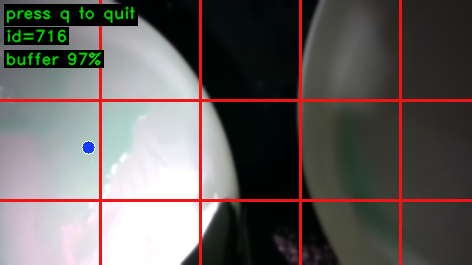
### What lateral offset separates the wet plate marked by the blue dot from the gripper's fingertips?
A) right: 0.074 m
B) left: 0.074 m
B

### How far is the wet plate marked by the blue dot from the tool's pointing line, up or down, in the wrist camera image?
Up: 0.013 m.

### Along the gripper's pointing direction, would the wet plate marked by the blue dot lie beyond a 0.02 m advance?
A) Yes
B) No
A

